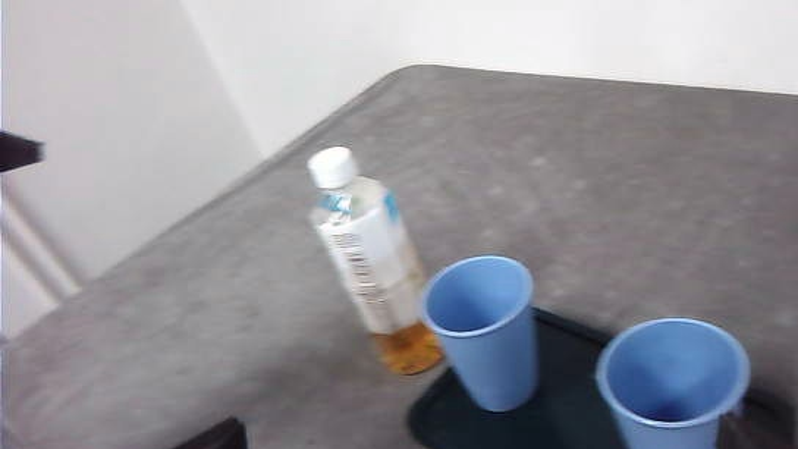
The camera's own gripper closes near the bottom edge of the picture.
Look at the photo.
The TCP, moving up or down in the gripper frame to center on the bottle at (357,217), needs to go 62 millimetres down.
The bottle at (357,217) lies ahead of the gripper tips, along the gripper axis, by 363 millimetres.
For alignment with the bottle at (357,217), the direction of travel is left.
